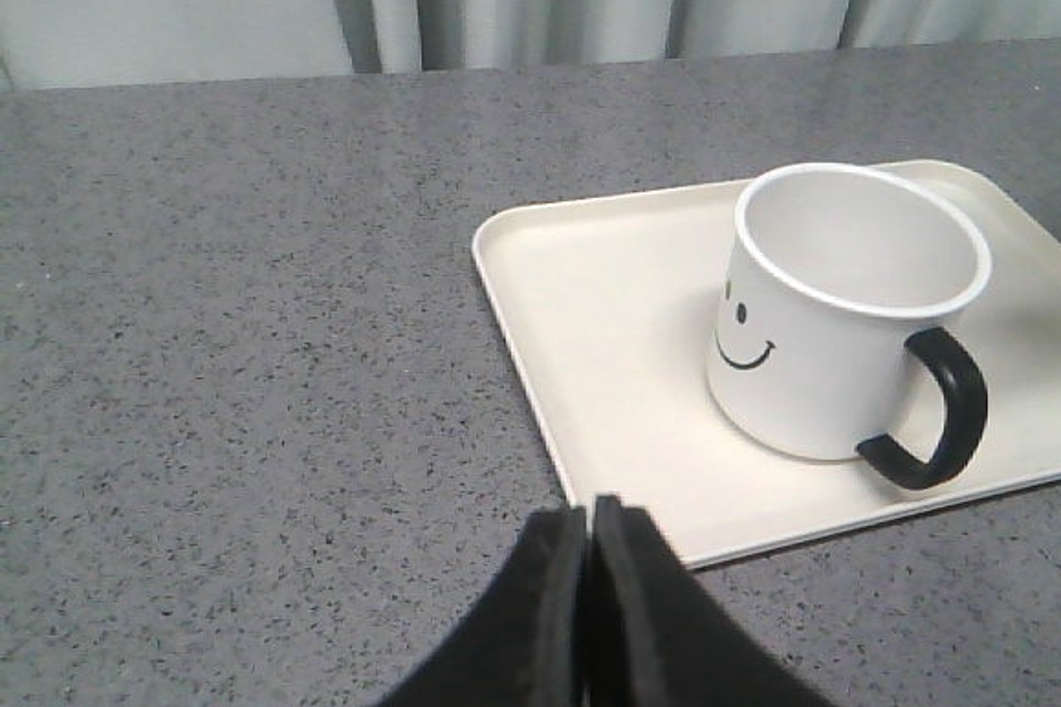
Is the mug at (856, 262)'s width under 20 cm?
Yep
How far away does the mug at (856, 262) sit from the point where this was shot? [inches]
15
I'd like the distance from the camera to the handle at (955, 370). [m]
0.29
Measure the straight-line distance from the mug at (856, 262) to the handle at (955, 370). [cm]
9
